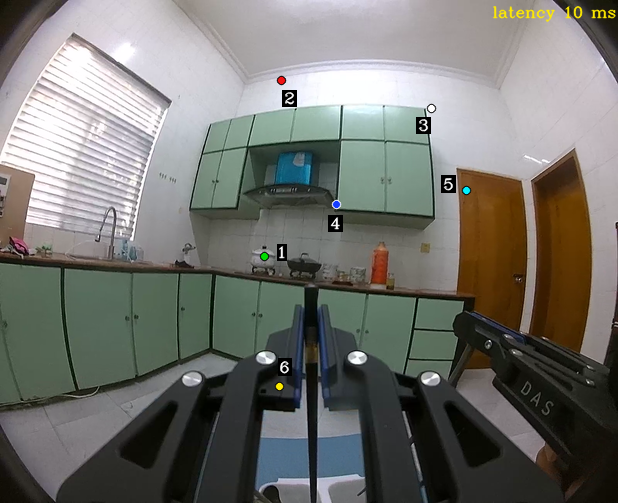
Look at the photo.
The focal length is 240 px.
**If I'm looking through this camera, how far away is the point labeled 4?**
1.87 metres

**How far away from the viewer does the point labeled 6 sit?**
0.07 metres

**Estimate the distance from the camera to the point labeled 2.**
2.69 metres

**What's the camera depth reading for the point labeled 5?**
1.98 metres

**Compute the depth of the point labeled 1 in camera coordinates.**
2.10 metres

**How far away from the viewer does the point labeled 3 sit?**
2.12 metres

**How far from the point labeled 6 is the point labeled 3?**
3.03 metres

